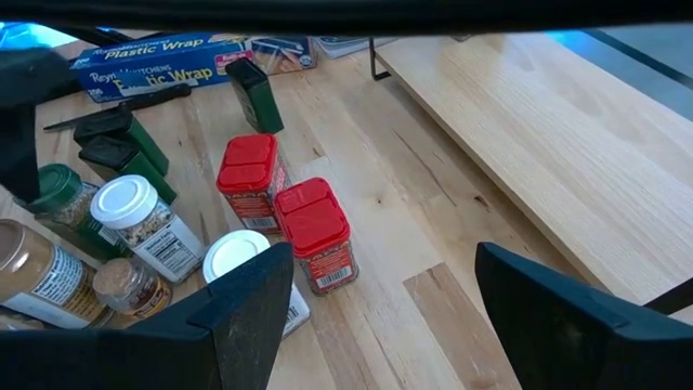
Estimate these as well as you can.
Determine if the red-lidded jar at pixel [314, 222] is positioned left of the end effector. Yes
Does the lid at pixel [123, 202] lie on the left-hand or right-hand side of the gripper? Left
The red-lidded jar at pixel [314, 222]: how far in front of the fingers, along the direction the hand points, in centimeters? Around 14 centimeters
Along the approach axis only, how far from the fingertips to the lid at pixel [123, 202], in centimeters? Around 15 centimeters
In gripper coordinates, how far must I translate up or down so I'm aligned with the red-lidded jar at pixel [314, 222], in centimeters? Down by 5 centimeters
